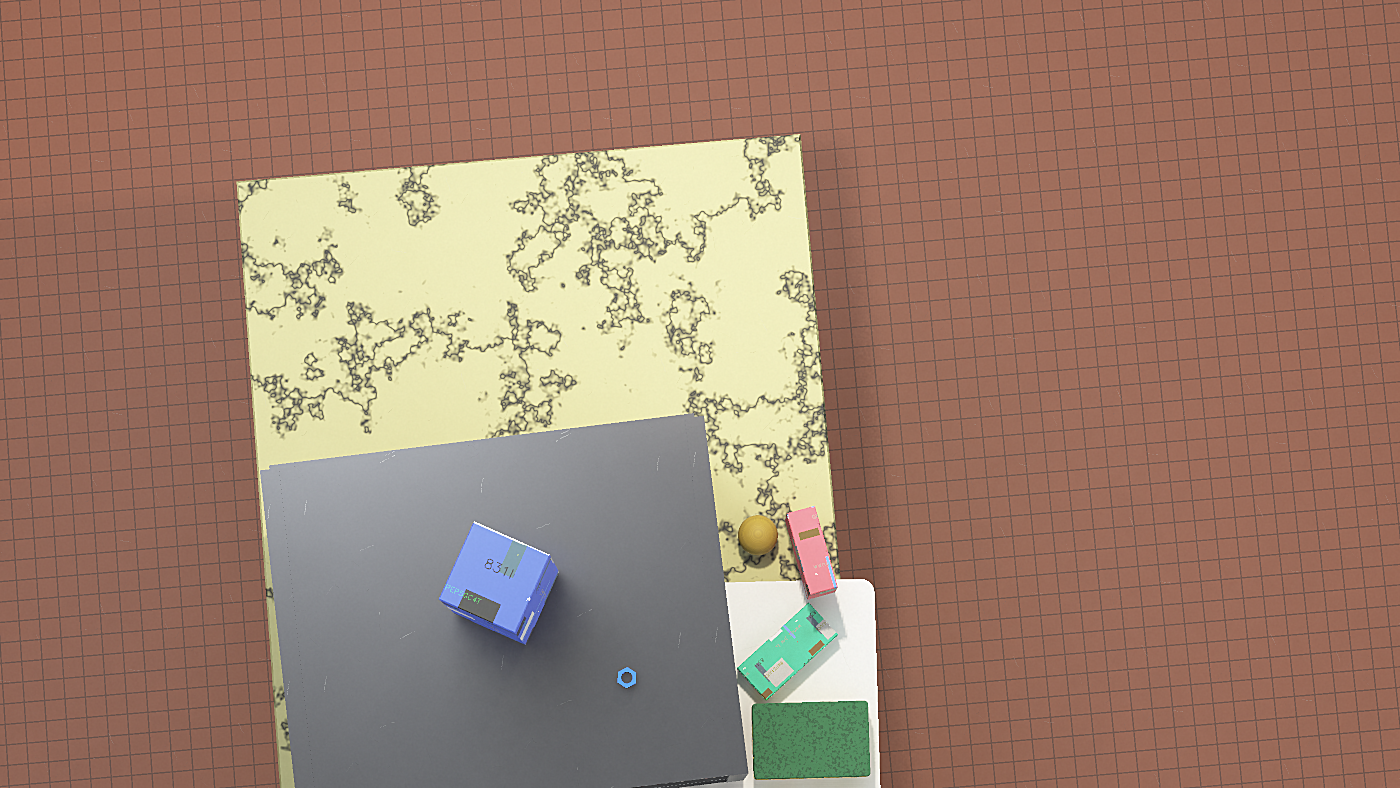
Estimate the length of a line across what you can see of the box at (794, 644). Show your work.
Real span ≈ 9.6 cm
Edge pixels: (751, 684), (822, 619)
Span in pixels = √((822 − 751)² + (684 − 619)²) = 96 px
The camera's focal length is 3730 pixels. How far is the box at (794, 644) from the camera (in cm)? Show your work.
Distance from the camera = focal length × real span / span in pixels = 3730 × 9.6 / 96 = 373.0 cm
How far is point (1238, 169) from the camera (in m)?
4.611
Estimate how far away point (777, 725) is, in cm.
365.5
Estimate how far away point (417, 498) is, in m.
3.310
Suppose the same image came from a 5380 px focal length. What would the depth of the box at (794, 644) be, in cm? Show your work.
Distance from the camera = focal length × real span / span in pixels = 5380 × 9.6 / 96 = 538.0 cm
